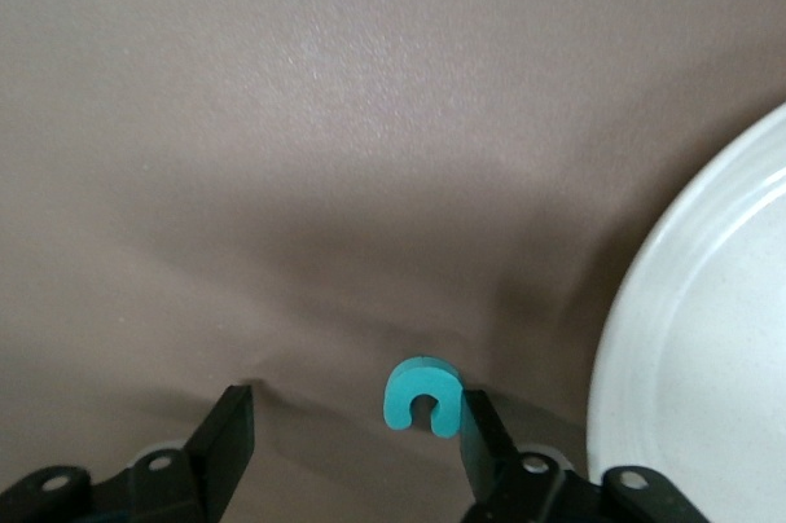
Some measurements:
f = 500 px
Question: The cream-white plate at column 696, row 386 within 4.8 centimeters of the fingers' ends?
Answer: No.

